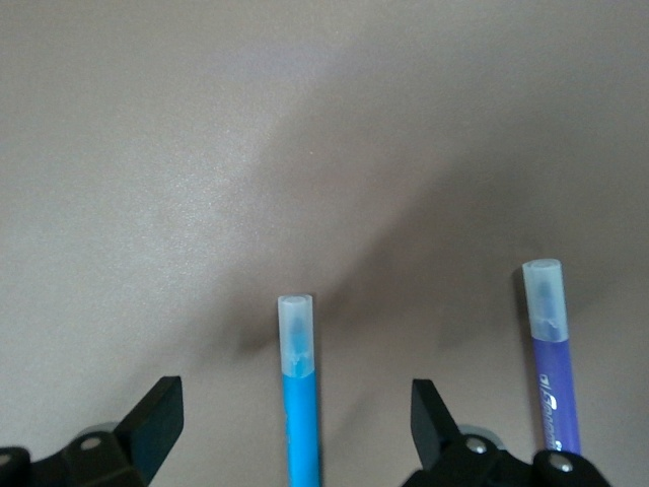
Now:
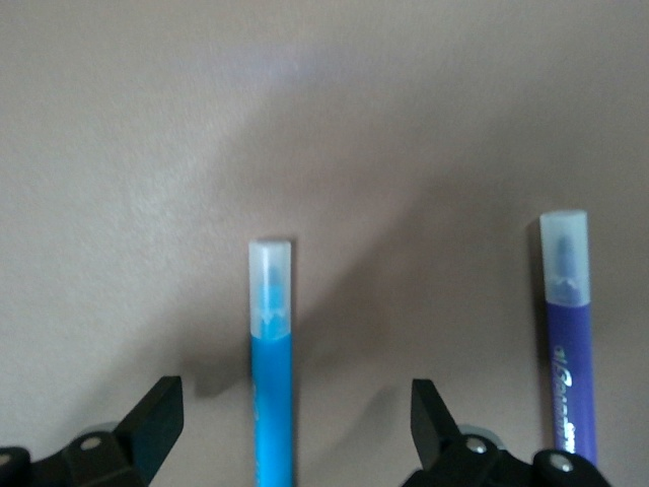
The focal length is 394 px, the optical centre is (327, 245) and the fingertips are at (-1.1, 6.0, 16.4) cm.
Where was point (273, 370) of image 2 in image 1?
[301, 402]
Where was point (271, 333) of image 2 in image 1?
[298, 372]
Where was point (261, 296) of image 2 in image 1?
[289, 343]
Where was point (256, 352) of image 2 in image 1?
[287, 386]
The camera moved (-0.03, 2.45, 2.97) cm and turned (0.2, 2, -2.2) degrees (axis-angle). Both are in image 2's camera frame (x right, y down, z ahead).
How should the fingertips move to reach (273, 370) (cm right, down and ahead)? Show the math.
Same point in image 1: (301, 402)
Lens distortion: small
Corrected for the turn = (301, 402) rotated by (-0.2, -2, 2.2) degrees = (281, 403)
Parallax in y = 403 - 370 = 33 px
Pixels from centre = 403 - 245 = 158 px
Depth = (focal length * move down - pixels from centre * move ahead) / parallax = (394 * 2.45 - 158 * 2.97) / 33 = (965.3 - 469.26) / 33 = 496.04 / 33 = 15.0 cm
Right of the camera = (x - centre x) * depth / focal length = (273 - 327) * 15.0 / 394 = -2.1 cm
Down from the camera = (y - centre y) * depth / focal length = (370 - 245) * 15.0 / 394 = 4.8 cm
From the fingertips = (right, down, depth) - fingertips = (-2.1, 4.8, 15.0) - (-1.1, 6.0, 16.4) = (-1.0, -1.2, -1.4) cm
Would the fingertips close on that exact spot? maybe
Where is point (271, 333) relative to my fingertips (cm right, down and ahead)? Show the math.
Same point in image 1: (298, 372)
Lens distortion: small
Corrected for the turn = (298, 372) rotated by (-0.2, -2, 2.2) degrees = (279, 372)
Parallax in y = 372 - 333 = 39 px
Pixels from centre = 372 - 245 = 127 px
Depth = (focal length * move down - pixels from centre * move ahead) / parallax = (394 * 2.45 - 127 * 2.97) / 39 = (965.3 - 377.19) / 39 = 588.11 / 39 = 15.1 cm
Right of the camera = (x - centre x) * depth / focal length = (271 - 327) * 15.1 / 394 = -2.1 cm
Down from the camera = (y - centre y) * depth / focal length = (333 - 245) * 15.1 / 394 = 3.4 cm
From the fingertips = (right, down, depth) - fingertips = (-2.1, 3.4, 15.1) - (-1.1, 6.0, 16.4) = (-1.0, -2.6, -1.3) cm
Would the fingertips close on that exact spot? no
